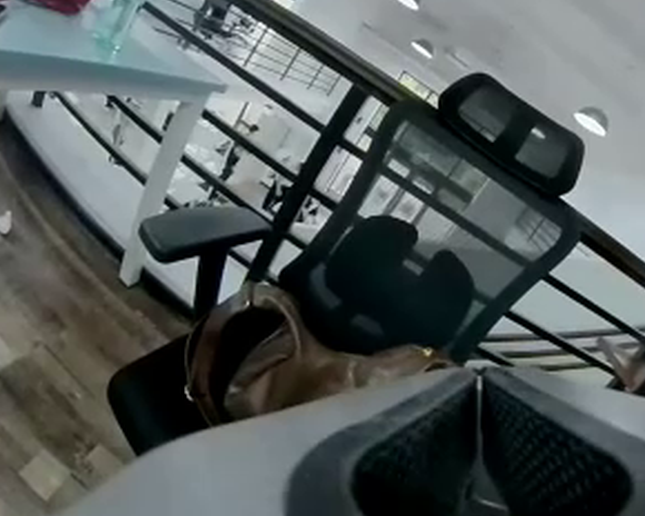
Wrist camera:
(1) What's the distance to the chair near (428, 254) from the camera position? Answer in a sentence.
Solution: The camera sees the chair near (428, 254) at a depth of 68.6 cm.
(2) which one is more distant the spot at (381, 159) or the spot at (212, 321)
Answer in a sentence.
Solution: Seen from the camera, of the spot at (381, 159) and the spot at (212, 321) the further one is the spot at (381, 159).
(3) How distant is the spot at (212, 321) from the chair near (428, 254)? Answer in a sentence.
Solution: The chair near (428, 254) and the spot at (212, 321) sit about 41.9 cm from each other.
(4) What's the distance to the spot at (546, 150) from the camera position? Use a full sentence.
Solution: The distance between the camera and the spot at (546, 150) comes out to 57.0 cm.
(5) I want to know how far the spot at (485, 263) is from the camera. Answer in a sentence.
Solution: The estimated depth of the spot at (485, 263) from the camera is 64.3 cm.
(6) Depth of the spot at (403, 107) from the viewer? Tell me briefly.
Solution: The depth of the spot at (403, 107) is 69.2 cm.
